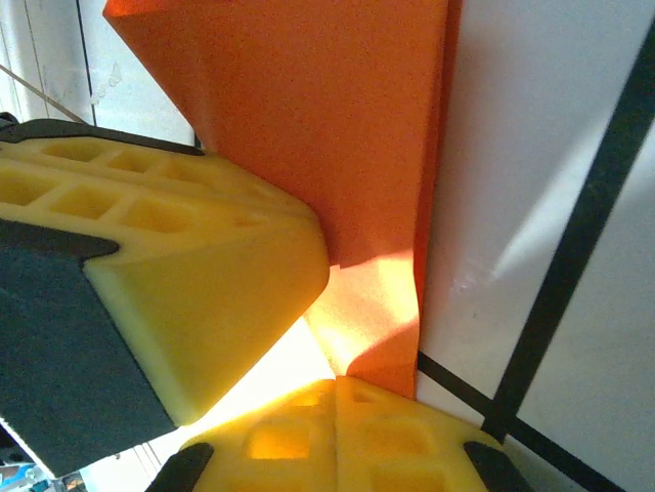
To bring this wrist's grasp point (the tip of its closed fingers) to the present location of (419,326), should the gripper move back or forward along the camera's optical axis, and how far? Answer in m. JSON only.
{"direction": "back", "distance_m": 0.022}

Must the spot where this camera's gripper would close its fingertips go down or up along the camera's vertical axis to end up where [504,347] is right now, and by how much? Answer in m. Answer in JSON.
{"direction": "up", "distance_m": 0.019}

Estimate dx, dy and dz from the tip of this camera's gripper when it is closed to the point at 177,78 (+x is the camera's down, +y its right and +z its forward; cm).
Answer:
(-7.4, -3.7, 0.1)

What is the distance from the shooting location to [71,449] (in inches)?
2.89

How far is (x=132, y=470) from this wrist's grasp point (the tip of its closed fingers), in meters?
0.33

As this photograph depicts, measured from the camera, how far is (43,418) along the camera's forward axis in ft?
0.23

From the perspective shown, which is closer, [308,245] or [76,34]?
[308,245]

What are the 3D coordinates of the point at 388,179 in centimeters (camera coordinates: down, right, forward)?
(-1.1, 1.0, 6.5)

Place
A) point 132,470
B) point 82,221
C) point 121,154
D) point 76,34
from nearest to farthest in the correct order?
point 82,221 → point 121,154 → point 76,34 → point 132,470

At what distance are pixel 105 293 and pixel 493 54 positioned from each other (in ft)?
0.20

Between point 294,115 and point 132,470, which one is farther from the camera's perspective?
point 132,470

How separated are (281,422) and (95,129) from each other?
7.9 cm

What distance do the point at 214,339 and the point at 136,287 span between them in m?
0.02

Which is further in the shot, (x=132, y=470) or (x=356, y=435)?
(x=132, y=470)

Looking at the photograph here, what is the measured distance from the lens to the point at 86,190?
70 mm

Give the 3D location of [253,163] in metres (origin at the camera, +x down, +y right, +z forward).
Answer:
(-0.019, -0.016, 0.089)

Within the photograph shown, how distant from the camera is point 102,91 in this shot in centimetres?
16.7

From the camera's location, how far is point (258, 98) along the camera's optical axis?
3.12 inches

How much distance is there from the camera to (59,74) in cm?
20.9

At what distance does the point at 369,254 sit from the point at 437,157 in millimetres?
21

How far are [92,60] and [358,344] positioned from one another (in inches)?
6.55

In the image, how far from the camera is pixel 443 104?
0.06 metres

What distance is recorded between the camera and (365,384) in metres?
0.08

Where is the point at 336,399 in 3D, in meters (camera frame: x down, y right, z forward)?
(0.029, 0.002, 0.078)

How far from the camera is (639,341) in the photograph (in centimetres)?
4.8

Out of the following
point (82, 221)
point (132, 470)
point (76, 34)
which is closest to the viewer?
point (82, 221)

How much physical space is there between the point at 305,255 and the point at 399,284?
1.8cm
